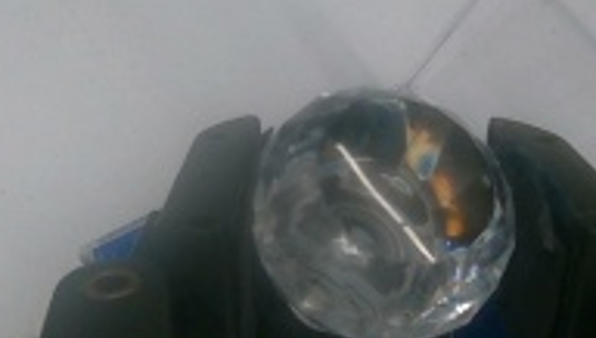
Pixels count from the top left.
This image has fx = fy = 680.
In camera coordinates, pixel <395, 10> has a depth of two hundred two millimetres.
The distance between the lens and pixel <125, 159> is one hundred seventy millimetres.
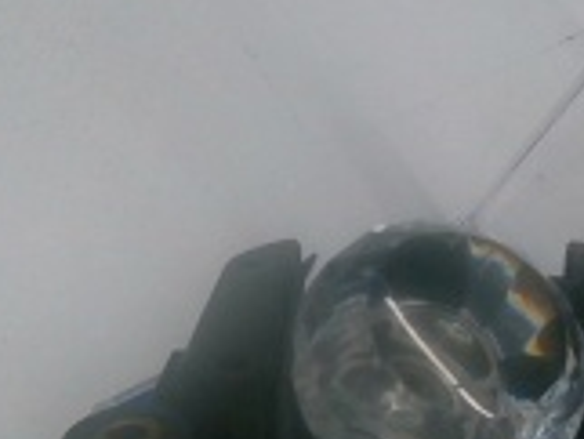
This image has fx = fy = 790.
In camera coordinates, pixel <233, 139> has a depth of one hundred ninety-seven millimetres.
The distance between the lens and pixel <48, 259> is one hundred seventy-nine millimetres.
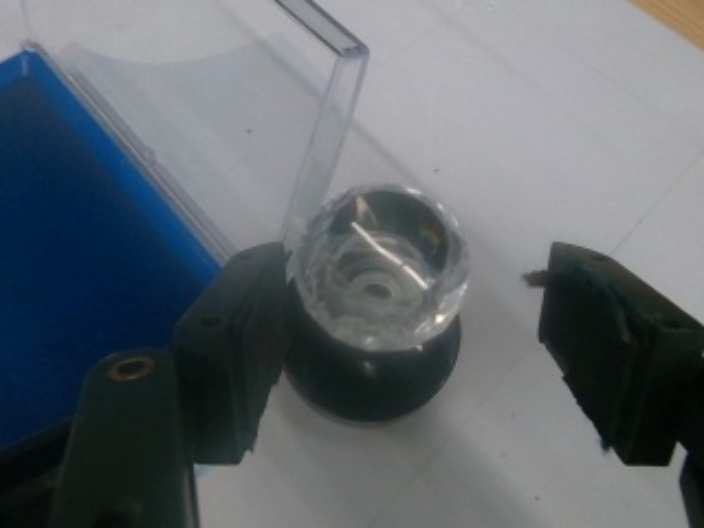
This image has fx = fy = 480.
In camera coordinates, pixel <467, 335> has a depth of one hundred fifty-nine millimetres.
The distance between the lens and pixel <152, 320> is one hundred forty-three millimetres.
